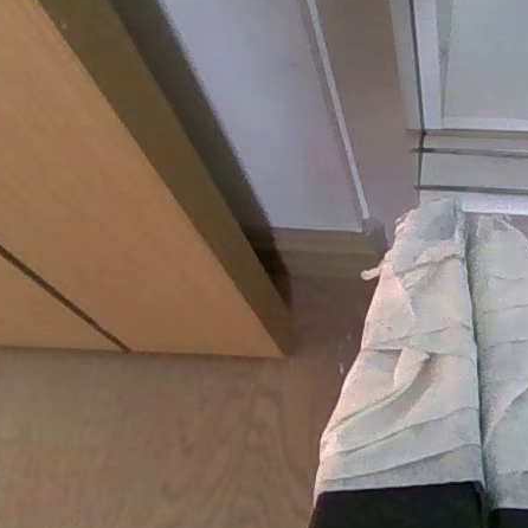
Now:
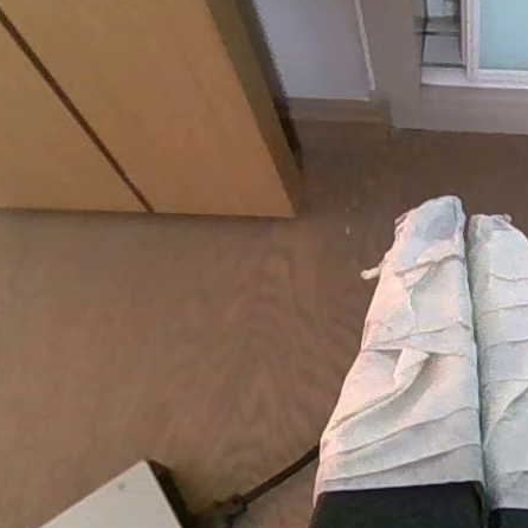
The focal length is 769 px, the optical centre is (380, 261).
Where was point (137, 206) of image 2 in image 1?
[110, 344]
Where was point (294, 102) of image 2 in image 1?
[279, 233]
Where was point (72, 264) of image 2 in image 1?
[42, 408]
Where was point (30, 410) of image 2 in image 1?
out of view
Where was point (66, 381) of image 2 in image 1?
out of view
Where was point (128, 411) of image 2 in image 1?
out of view
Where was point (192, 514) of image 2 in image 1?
out of view
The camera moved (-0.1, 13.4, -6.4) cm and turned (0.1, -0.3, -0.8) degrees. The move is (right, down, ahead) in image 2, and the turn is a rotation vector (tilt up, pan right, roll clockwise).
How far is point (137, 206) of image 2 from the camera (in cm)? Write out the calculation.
In image 1: (110, 344)
Lens distortion: small
Without the rotation = (110, 344) rotated by (-0.1, 0.3, 0.8) degrees = (113, 341)
Parallax in y = 341 - 206 = 135 px
Pixels from centre = 341 - 261 = 80 px
Depth = (focal length · move down - pixels from centre · move ahead) / parallax = (769 · 13.4 - 80 · (-6.4)) / 135 = (10304.6 - (-512)) / 135 = 10816.6 / 135 = 80.1 cm
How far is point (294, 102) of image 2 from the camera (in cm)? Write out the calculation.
In image 1: (279, 233)
Lens distortion: small
Without the rotation = (279, 233) rotated by (-0.1, 0.3, 0.8) degrees = (283, 233)
Parallax in y = 233 - 102 = 131 px
Pixels from centre = 233 - 261 = -28 px
Depth = (focal length · move down - pixels from centre · move ahead) / parallax = (769 · 13.4 - (-28) · (-6.4)) / 131 = (10304.6 - 179.2) / 131 = 10125.4 / 131 = 77.3 cm
